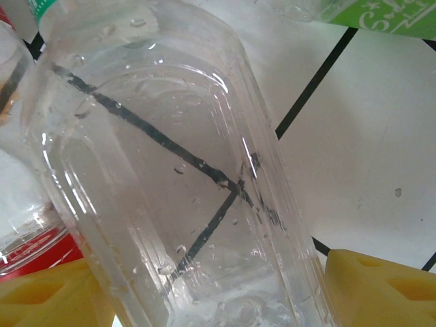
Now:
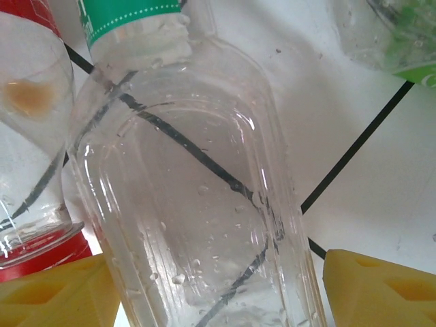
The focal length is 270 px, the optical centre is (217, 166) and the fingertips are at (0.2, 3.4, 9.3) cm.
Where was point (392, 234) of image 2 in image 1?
[351, 193]
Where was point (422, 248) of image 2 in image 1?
[384, 204]
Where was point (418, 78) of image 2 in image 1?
[355, 20]
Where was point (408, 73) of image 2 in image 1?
[344, 16]
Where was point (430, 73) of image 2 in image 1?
[364, 11]
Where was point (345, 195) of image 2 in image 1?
[294, 155]
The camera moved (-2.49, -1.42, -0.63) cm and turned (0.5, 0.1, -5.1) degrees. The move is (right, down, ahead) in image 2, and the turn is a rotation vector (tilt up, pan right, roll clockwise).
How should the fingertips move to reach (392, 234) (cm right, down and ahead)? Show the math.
Same point in image 1: (351, 193)
Lens distortion: small
Without the rotation = (351, 193) rotated by (-0.5, -0.1, 5.1) degrees = (348, 207)
Parallax in x = 348 - 392 = -44 px
Pixels from centre = 348 - 217 = 131 px
Depth = (focal length * move right - pixels from centre * move ahead) / parallax = (270 * (-2.49) - 131 * (-0.63)) / (-44) = (-672.3 - (-82.53)) / (-44) = -589.77 / (-44) = 13.4 cm
Right of the camera = (x - centre x) * depth / focal length = (392 - 217) * 13.4 / 270 = 8.7 cm
Down from the camera = (y - centre y) * depth / focal length = (234 - 166) * 13.4 / 270 = 3.4 cm
From the fingertips = (right, down, depth) - fingertips = (8.7, 3.4, 13.4) - (0.2, 3.4, 9.3) = (8.5, 0.0, 4.1) cm
Would the fingertips close on that exact spot? no
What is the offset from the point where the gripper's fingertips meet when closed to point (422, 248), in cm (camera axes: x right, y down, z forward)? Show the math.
Same point in image 1: (384, 204)
Lens distortion: small
Without the rotation = (384, 204) rotated by (-0.5, -0.1, 5.1) degrees = (379, 221)
Parallax in x = 379 - 422 = -43 px
Pixels from centre = 379 - 217 = 162 px
Depth = (focal length * move right - pixels from centre * move ahead) / parallax = (270 * (-2.49) - 162 * (-0.63)) / (-43) = (-672.3 - (-102.06)) / (-43) = -570.24 / (-43) = 13.3 cm
Right of the camera = (x - centre x) * depth / focal length = (422 - 217) * 13.3 / 270 = 10.1 cm
Down from the camera = (y - centre y) * depth / focal length = (248 - 166) * 13.3 / 270 = 4.0 cm
From the fingertips = (right, down, depth) - fingertips = (10.1, 4.0, 13.3) - (0.2, 3.4, 9.3) = (9.9, 0.6, 4.0) cm
Would the fingertips close on that exact spot? no
